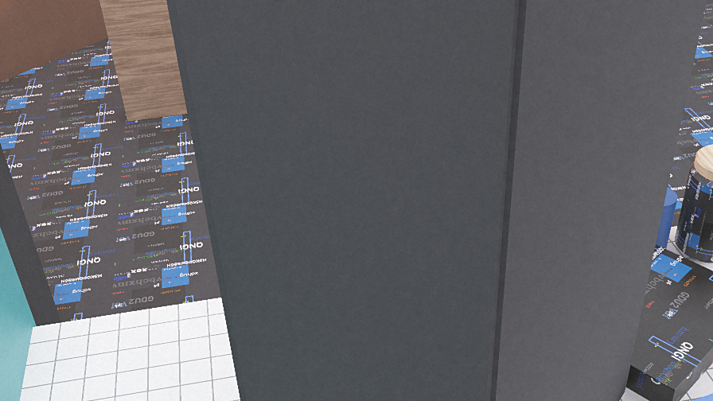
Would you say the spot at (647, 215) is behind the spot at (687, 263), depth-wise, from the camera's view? no
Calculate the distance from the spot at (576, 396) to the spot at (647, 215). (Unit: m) roughly 0.157 m
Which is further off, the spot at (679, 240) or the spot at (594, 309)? the spot at (679, 240)
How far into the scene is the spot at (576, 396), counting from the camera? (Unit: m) roughly 0.680 m
